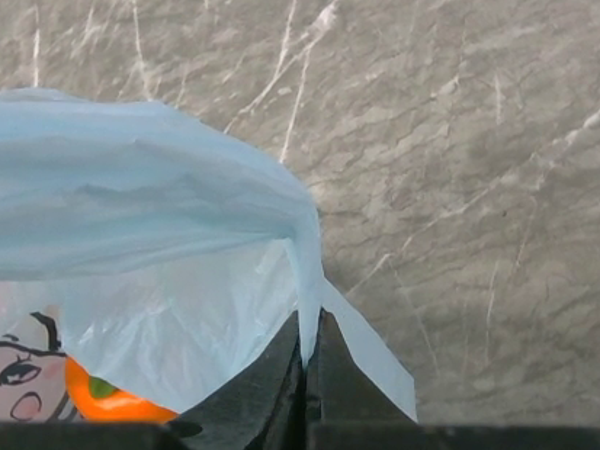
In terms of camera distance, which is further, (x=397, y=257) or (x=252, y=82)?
(x=252, y=82)

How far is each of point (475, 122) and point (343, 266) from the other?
10.3 cm

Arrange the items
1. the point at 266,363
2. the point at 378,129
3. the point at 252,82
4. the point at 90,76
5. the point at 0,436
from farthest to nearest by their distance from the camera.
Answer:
1. the point at 90,76
2. the point at 252,82
3. the point at 378,129
4. the point at 266,363
5. the point at 0,436

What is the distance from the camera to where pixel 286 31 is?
38.2cm

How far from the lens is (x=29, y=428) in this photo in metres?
0.03

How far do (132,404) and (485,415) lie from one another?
16.2 cm

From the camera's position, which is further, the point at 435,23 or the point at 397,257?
the point at 435,23

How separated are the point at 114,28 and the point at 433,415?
386 mm

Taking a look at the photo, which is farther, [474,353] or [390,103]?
[390,103]

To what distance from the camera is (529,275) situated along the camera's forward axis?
0.852 feet

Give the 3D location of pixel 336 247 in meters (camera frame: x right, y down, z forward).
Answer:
(0.020, 0.013, 0.311)

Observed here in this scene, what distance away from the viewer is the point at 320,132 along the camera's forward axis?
1.123ft

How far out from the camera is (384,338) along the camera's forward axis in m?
0.28

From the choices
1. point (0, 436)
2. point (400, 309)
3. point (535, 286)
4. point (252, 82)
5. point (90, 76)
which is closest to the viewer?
point (0, 436)

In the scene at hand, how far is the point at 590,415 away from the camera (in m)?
0.23

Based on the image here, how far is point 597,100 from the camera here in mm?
272

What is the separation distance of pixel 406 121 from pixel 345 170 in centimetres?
4.4

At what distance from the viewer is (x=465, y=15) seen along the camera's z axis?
0.32m

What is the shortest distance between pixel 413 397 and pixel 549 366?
0.208 feet

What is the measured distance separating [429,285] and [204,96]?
210 mm

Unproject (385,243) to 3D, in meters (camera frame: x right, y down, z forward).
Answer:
(0.045, 0.010, 0.299)

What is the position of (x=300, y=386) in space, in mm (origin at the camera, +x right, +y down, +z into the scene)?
(0, 29, 99)

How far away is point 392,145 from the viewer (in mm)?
316
